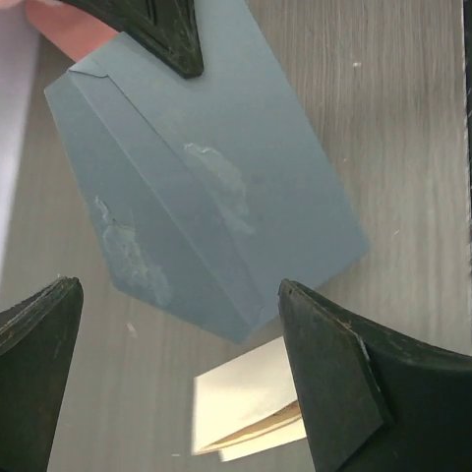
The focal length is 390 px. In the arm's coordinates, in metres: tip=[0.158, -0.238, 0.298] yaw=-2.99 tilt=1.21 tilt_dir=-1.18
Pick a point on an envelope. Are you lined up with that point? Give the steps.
Envelope: at (213, 194)
Going straight down, the gripper lands at: (332, 319)
Gap right in the image ≈ -0.023 m
Gap up in the image ≈ 0.067 m
Image right, in the arm's axes = (cos(yaw), sin(yaw)) = (cos(-2.99), sin(-2.99)) = (-0.989, -0.151)
Image up, in the arm's axes = (-sin(yaw), cos(yaw)) = (0.151, -0.989)
Move = gap right · image right + gap up · image up = -0.023 · (-0.989, -0.151) + 0.067 · (0.151, -0.989) = (0.033, -0.063) m
Goal = tip + move = (0.158, -0.238) + (0.033, -0.063) = (0.191, -0.301) m
Distance to move = √(0.033² + (-0.063)²) = 0.071 m
Lined up (within 0.02 m)? 0.071 ≥ 0.02, so no
